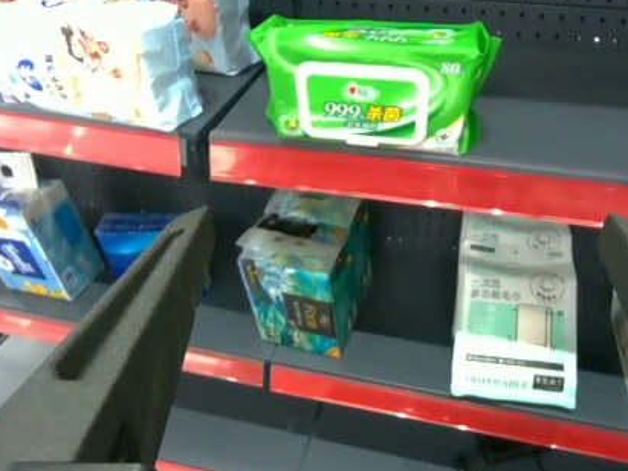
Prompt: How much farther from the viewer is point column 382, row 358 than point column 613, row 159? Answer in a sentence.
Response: My estimate is 0.304 meters.

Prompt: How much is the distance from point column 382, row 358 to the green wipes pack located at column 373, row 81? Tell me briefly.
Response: 0.441 meters or so.

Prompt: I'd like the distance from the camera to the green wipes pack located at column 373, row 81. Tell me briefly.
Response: 0.416 meters or so.

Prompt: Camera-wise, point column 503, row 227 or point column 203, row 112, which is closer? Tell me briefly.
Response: Point column 203, row 112.

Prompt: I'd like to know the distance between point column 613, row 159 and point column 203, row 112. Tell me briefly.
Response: About 0.397 meters apart.

